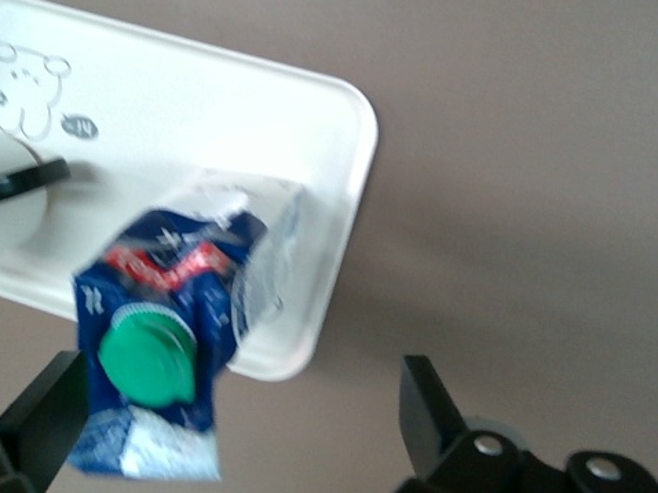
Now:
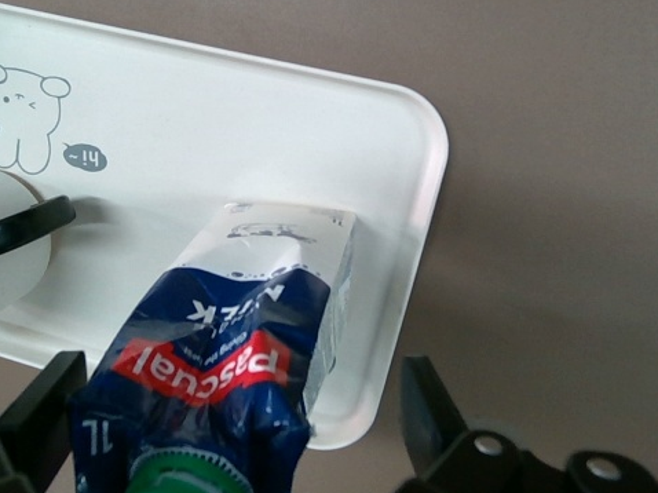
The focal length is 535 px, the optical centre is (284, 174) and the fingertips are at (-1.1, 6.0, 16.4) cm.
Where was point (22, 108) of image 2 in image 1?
[28, 83]
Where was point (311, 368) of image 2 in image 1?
[248, 282]
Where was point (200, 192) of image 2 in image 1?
[174, 160]
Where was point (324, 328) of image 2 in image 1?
[263, 261]
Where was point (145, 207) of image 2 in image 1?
[128, 171]
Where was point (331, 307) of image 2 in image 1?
[274, 253]
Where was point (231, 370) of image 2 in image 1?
[186, 267]
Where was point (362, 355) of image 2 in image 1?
[305, 302]
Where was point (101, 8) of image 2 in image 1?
[98, 2]
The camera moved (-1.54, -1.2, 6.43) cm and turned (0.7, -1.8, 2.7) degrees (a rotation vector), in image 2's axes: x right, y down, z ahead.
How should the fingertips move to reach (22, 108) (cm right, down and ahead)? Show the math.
Same point in image 1: (28, 83)
Lens distortion: small
With the camera's turn undone = (28, 83) rotated by (-0.7, 1.8, -2.7) degrees = (45, 103)
Shift in x = 45 − 22 = 23 px
Pixels from centre = 45 − 284 = -239 px
Depth = (focal length × move right − pixels from centre × move ahead) / shift = (535 × (-1.54) − (-239) × 6.43) / 23 = (-823.9 − (-1536.77)) / 23 = 712.87 / 23 = 31.0 cm
Right of the camera = (x − centre x) × depth / focal length = (22 − 284) × 31.0 / 535 = -15.2 cm
Down from the camera = (y − centre y) × depth / focal length = (108 − 174) × 31.0 / 535 = -3.8 cm
From the fingertips = (right, down, depth) − fingertips = (-15.2, -3.8, 31.0) − (-1.1, 6.0, 16.4) = (-14.1, -9.8, 14.6) cm
Between the fingers? no
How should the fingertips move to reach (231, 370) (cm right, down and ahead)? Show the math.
Same point in image 1: (186, 267)
Lens distortion: small
With the camera's turn undone = (186, 267) rotated by (-0.7, 1.8, -2.7) degrees = (208, 277)
Shift in y = 277 − 370 = -93 px
Pixels from centre = 277 − 174 = 103 px
Depth = (focal length × move down − pixels from centre × move ahead) / shift = (535 × (-1.2) − 103 × 6.43) / (-93) = (-642 − 662.29) / (-93) = -1304.29 / (-93) = 14.0 cm
Right of the camera = (x − centre x) × depth / focal length = (231 − 284) × 14.0 / 535 = -1.4 cm
Down from the camera = (y − centre y) × depth / focal length = (370 − 174) × 14.0 / 535 = 5.1 cm
From the fingertips = (right, down, depth) − fingertips = (-1.4, 5.1, 14.0) − (-1.1, 6.0, 16.4) = (-0.3, -0.9, -2.4) cm
Between the fingers? maybe
